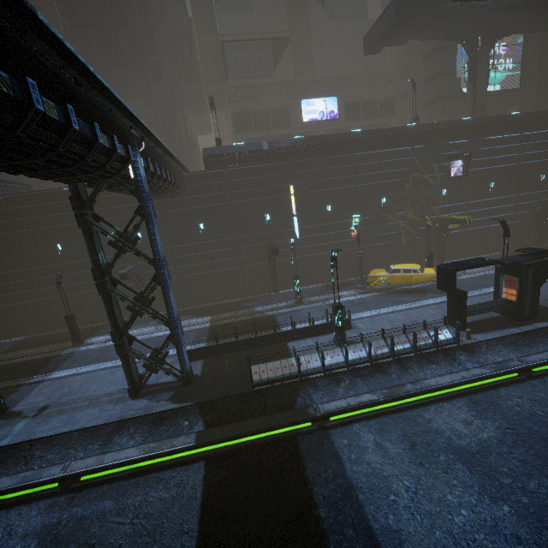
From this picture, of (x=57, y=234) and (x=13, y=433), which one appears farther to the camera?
(x=57, y=234)

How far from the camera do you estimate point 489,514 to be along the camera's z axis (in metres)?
7.83

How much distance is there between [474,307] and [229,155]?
72.3 feet

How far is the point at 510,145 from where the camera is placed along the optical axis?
2783cm

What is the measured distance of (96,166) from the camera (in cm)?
919

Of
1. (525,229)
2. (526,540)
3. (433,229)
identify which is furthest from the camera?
(525,229)

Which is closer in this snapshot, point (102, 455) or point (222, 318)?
point (102, 455)

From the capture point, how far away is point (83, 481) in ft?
34.1

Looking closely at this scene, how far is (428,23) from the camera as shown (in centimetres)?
2647

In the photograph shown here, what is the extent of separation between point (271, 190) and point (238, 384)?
17.6 metres

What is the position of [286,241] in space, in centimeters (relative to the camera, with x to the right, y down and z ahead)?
(120, -318, 2639)

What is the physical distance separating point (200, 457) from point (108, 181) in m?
11.9

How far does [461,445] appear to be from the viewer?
392 inches

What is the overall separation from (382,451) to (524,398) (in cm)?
691

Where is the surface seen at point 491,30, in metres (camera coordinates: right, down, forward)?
(22.70, -25.48, 28.66)

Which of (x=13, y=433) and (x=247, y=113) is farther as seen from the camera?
(x=247, y=113)

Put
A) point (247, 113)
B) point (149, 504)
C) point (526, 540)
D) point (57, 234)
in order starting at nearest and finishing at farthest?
point (526, 540) → point (149, 504) → point (57, 234) → point (247, 113)

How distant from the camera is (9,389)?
16.0 m

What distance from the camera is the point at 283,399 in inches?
505

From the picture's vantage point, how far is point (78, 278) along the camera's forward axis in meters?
24.2

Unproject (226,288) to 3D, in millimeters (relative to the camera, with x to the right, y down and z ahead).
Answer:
(-4634, 1461, 26719)

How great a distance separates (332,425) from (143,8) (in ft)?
157

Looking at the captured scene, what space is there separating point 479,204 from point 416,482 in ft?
97.1
